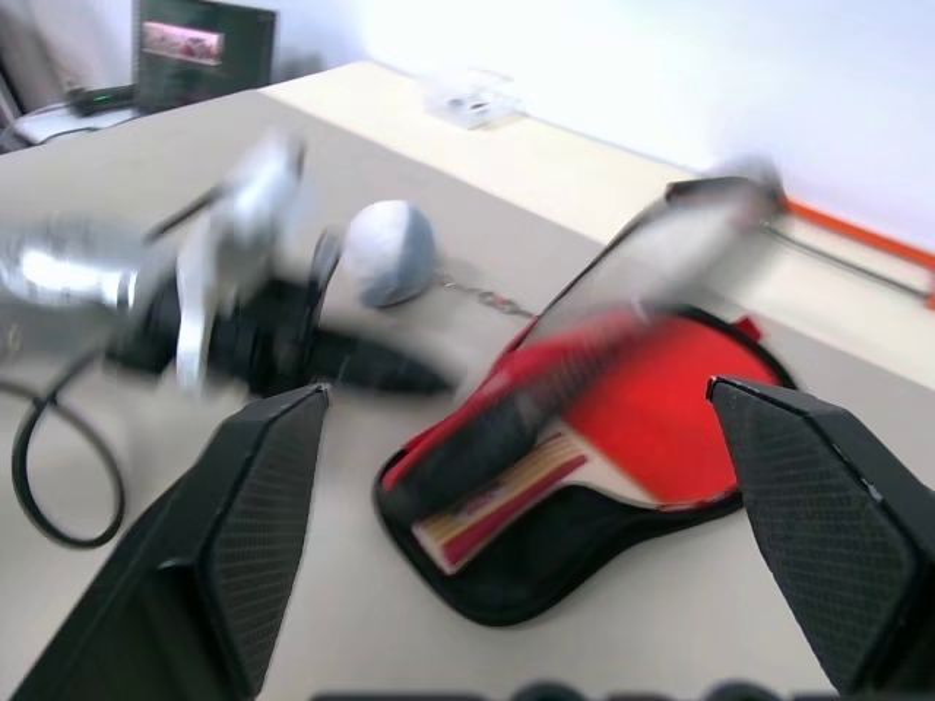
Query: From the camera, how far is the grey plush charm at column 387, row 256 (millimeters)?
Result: 377
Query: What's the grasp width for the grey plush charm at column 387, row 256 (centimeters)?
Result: 6.1
